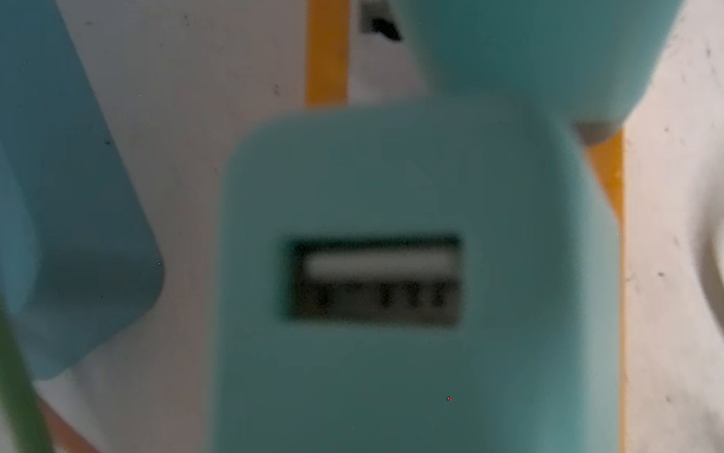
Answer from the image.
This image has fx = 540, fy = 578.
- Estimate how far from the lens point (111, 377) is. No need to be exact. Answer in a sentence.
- Seen from the camera, point (111, 377) lies at a depth of 13 cm.
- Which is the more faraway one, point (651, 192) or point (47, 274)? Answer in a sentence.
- Seen from the camera, of point (651, 192) and point (47, 274) the further one is point (47, 274).
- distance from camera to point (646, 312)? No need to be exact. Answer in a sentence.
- The camera is separated from point (646, 312) by 9 cm.
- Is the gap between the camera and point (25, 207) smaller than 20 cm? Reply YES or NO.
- YES
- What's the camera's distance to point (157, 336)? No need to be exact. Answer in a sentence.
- The distance from the camera to point (157, 336) is 13 cm.
